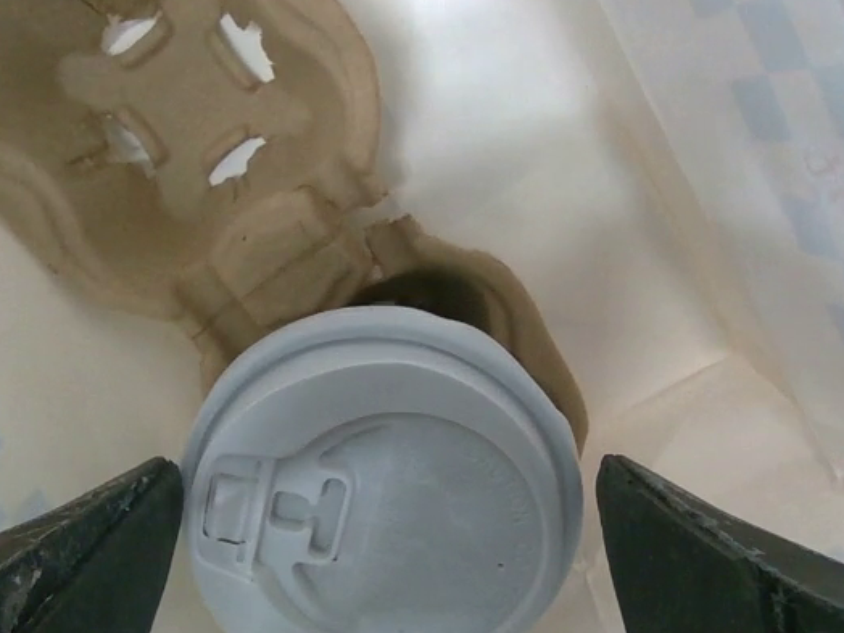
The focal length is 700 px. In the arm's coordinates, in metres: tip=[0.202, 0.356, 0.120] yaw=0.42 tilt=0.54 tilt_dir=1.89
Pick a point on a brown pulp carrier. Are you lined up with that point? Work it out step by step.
Brown pulp carrier: pixel (129, 142)
Going straight down, the gripper lands at: (389, 469)
Gap right in the picture ≈ -0.076 m
Gap up in the picture ≈ 0.065 m
Picture right, in the arm's axes = (cos(yaw), sin(yaw)) = (cos(0.42), sin(0.42)) = (0.913, 0.408)
Picture up, in the arm's axes = (-sin(yaw), cos(yaw)) = (-0.408, 0.913)
Move = gap right · picture right + gap up · picture up = -0.076 · (0.913, 0.408) + 0.065 · (-0.408, 0.913) = (-0.096, 0.028) m
New position = tip + move = (0.202, 0.356) + (-0.096, 0.028) = (0.106, 0.384) m
Length of the move = √((-0.096)² + 0.028²) = 0.100 m
Lined up (within 0.02 m)? 0.100 ≥ 0.02, so no
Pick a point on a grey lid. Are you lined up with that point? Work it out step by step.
Grey lid: pixel (380, 495)
Going straight down, the gripper lands at: (389, 469)
Gap right in the picture ≈ -0.002 m
Gap up in the picture ≈ -0.001 m
Picture right, in the arm's axes = (cos(yaw), sin(yaw)) = (cos(0.42), sin(0.42)) = (0.913, 0.408)
Picture up, in the arm's axes = (-sin(yaw), cos(yaw)) = (-0.408, 0.913)
Move = gap right · picture right + gap up · picture up = -0.002 · (0.913, 0.408) + (-0.001) · (-0.408, 0.913) = (-0.001, -0.002) m
New position = tip + move = (0.202, 0.356) + (-0.001, -0.002) = (0.201, 0.354) m
Length of the move = √((-0.001)² + (-0.002)²) = 0.002 m
Lined up (within 0.02 m)? 0.002 < 0.02, so yes
